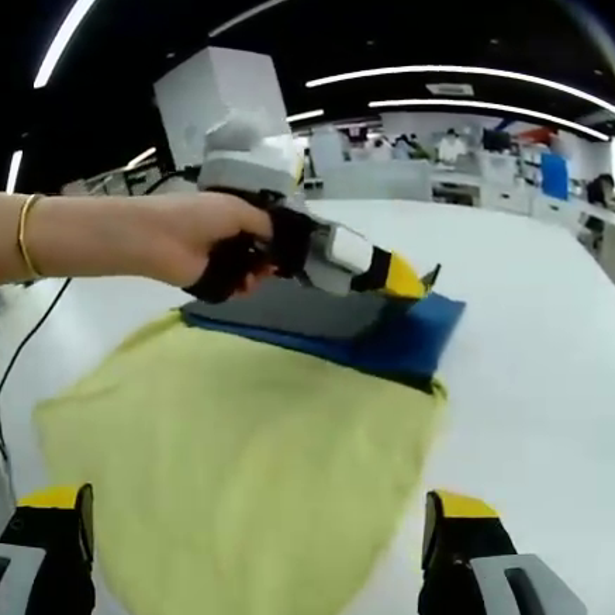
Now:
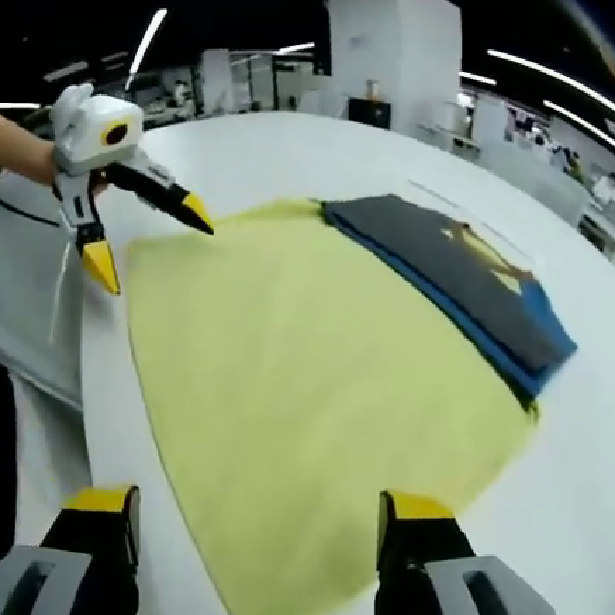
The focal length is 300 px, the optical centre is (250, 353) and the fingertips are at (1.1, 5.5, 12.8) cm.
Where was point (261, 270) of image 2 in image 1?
[146, 391]
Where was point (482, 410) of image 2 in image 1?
[380, 417]
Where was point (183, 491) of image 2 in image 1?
[131, 602]
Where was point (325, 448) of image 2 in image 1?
[239, 520]
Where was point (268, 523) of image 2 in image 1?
[213, 602]
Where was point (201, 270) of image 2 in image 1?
[96, 412]
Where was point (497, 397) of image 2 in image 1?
[393, 398]
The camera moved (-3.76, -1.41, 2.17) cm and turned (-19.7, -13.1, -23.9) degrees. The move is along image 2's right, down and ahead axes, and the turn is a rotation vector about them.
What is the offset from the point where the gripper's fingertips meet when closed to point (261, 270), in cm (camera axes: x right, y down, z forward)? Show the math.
Same point in image 1: (146, 391)
Lens distortion: too large to triangulate
Depth ≈ 25.9 cm
Right of the camera ≈ 0.9 cm
Down from the camera ≈ -7.4 cm
Offset = (right, down, depth) - fingertips = (0.9, -7.4, 25.9) - (1.1, 5.5, 12.8) = (-0.2, -12.9, 13.1) cm
Between the fingers? no
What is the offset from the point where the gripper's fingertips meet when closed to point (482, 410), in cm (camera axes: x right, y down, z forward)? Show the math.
Same point in image 1: (380, 417)
Lens distortion: too large to triangulate
Depth ≈ 15.3 cm
Right of the camera ≈ 15.3 cm
Down from the camera ≈ 3.7 cm
Offset = (right, down, depth) - fingertips = (15.3, 3.7, 15.3) - (1.1, 5.5, 12.8) = (14.2, -1.8, 2.5) cm
Between the fingers? no
